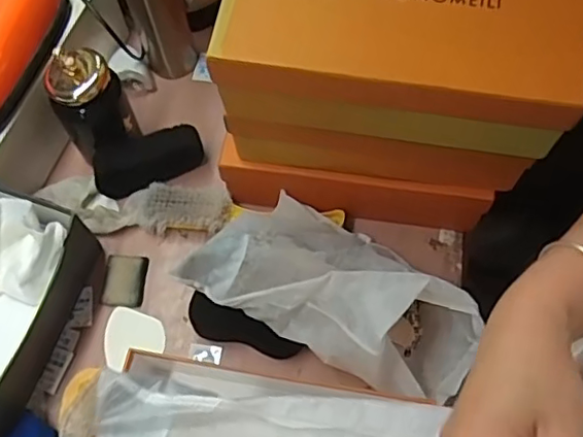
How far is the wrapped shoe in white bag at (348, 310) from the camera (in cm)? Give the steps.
Endpoints: (215, 233), (468, 370)
Actual size: about 28.9 cm
Apparent size = sqrt((468 - 215)^2 + (370 - 233)^2) = 288 px
Focal length: about 610 px
Depth = focal length * actual size / apparent size = 610 * 28.9 / 288 = 61.2 cm
